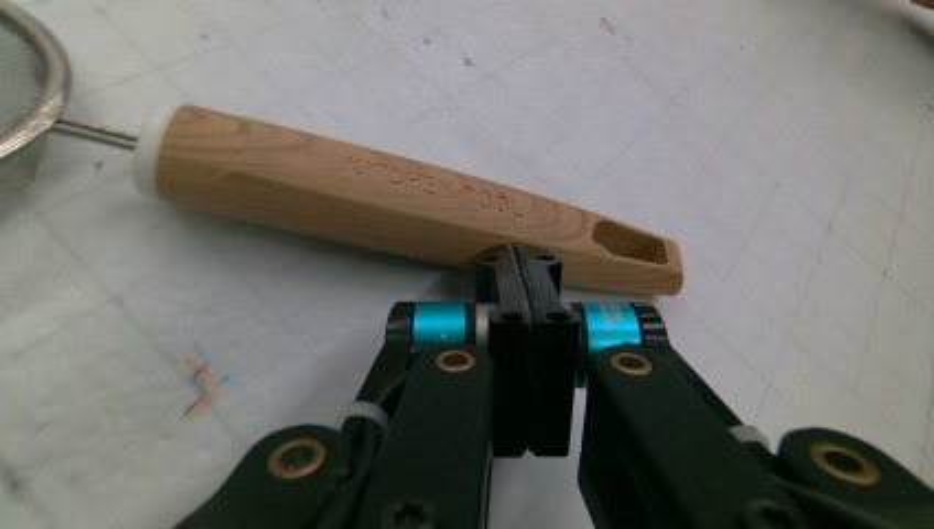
Query: Which vertical edge of the frame is not the closest one to the strainer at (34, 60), right or left?
Result: right
Query: Going by the picture, should the strainer be shifted left or right to make it less off-centre?
Result: right
